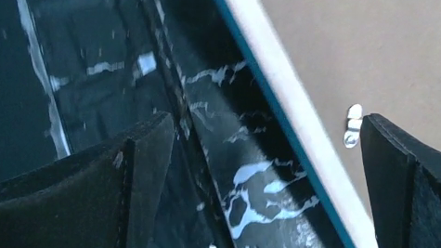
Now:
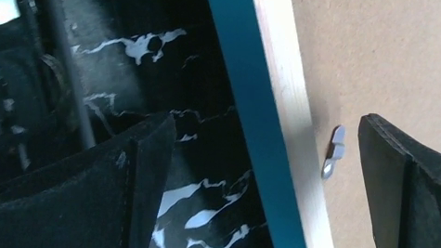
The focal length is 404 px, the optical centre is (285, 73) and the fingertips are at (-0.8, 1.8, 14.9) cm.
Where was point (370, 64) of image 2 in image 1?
[380, 58]
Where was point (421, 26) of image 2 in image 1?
out of view
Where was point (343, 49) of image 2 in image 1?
[343, 49]
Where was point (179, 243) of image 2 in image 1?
[260, 202]
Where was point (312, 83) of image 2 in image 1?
[314, 77]
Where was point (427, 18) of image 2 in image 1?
out of view
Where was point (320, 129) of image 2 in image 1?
[332, 109]
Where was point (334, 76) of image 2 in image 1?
[338, 68]
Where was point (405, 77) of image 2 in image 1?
[432, 66]
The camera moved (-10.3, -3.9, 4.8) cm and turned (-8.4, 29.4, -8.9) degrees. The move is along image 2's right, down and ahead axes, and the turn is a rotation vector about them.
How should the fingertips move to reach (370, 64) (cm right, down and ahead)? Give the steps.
Same point in image 1: (380, 58)
Lens distortion: small
Corrected for the turn = (380, 58) rotated by (8.4, -29.4, 8.9) degrees = (174, -5)
Shift in x = 174 - 370 = -196 px
Pixels from centre = 174 - 285 = -111 px
Depth = (focal length × move right - pixels from centre × move ahead) / shift = (404 × (-10.3) - (-111) × 4.8) / (-196) = (-4161.2 - (-532.8)) / (-196) = -3628.4 / (-196) = 18.5 cm
Right of the camera = (x - centre x) × depth / focal length = (370 - 285) × 18.5 / 404 = 3.9 cm
Down from the camera = (y - centre y) × depth / focal length = (64 - 73) × 18.5 / 404 = -0.4 cm
Offset = (right, down, depth) - fingertips = (3.9, -0.4, 18.5) - (-0.8, 1.8, 14.9) = (4.7, -2.2, 3.6) cm
Between the fingers? no
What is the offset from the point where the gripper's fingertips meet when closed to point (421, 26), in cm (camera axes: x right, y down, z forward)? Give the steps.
Same point in image 1: out of view, so can't triangulate
Estimated depth ≈ 21.4 cm
Right of the camera = (x - centre x) × depth / focal length = (421 - 285) × 21.4 / 404 = 7.2 cm
Down from the camera = (y - centre y) × depth / focal length = (26 - 73) × 21.4 / 404 = -2.5 cm
Offset = (right, down, depth) - fingertips = (7.2, -2.5, 21.4) - (-0.8, 1.8, 14.9) = (8.0, -4.3, 6.5) cm
Between the fingers? no
